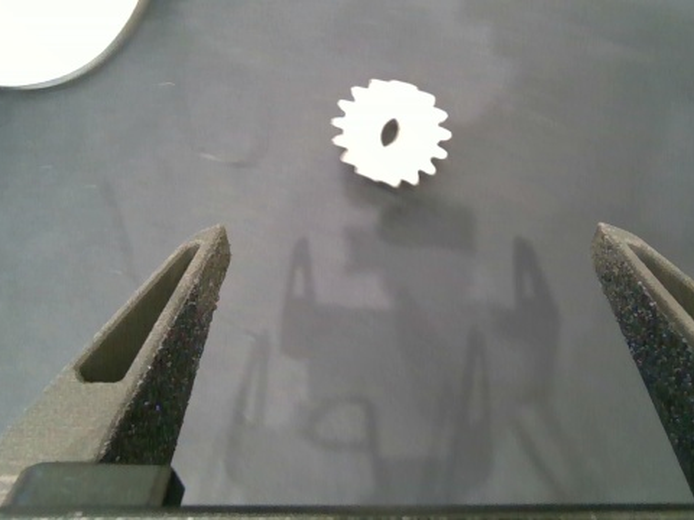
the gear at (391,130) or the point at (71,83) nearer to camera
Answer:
gear at (391,130)
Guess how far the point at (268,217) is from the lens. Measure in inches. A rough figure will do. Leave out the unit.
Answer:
9
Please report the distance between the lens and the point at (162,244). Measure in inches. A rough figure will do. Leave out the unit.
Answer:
9
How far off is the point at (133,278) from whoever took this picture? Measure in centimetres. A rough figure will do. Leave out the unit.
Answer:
24
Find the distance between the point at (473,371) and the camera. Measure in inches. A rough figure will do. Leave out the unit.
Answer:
9
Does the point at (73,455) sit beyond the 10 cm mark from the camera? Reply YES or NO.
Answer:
NO
